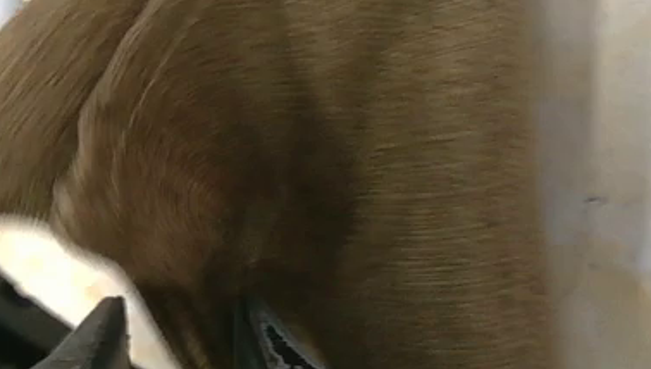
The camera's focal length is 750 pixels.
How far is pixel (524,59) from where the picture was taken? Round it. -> about 12 centimeters
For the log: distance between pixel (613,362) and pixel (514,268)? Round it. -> about 2 centimeters
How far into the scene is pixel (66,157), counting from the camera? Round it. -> about 12 centimeters
